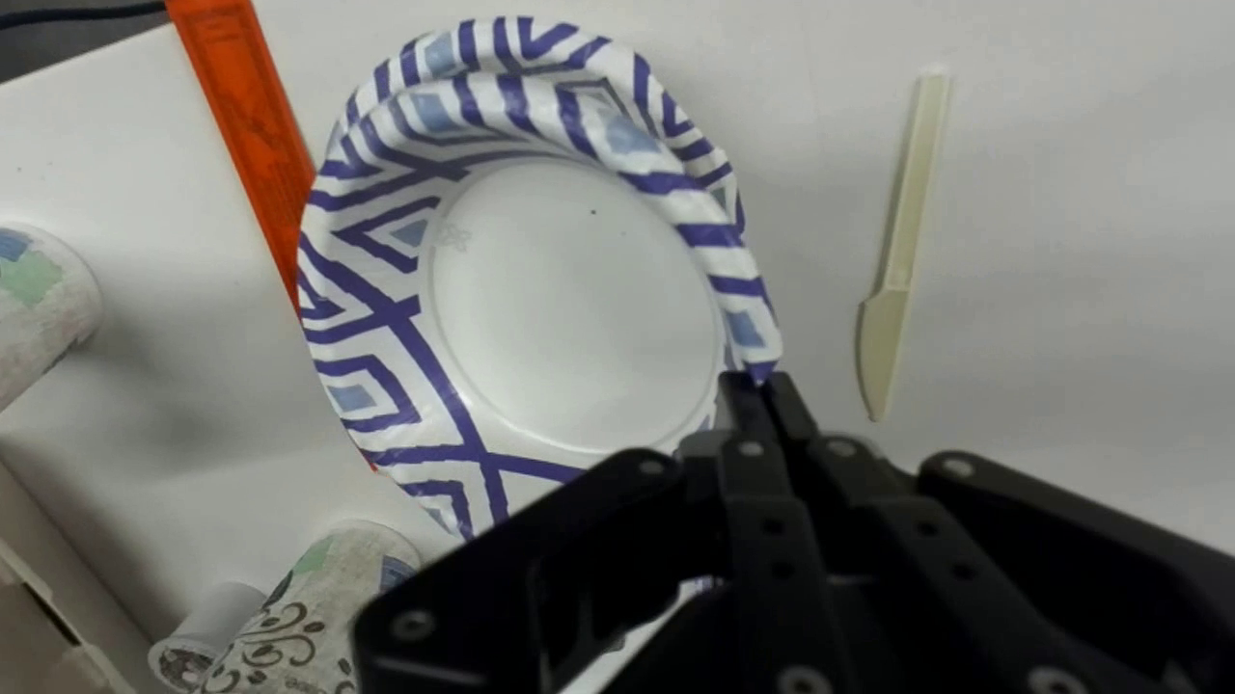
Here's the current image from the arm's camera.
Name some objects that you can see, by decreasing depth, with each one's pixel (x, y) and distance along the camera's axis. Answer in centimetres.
1. patterned paper cup: [298, 639]; 31.5 cm
2. beige plastic knife: [881, 320]; 29.7 cm
3. patterned paper cup: [51, 302]; 29.4 cm
4. orange ruler: [223, 40]; 25.8 cm

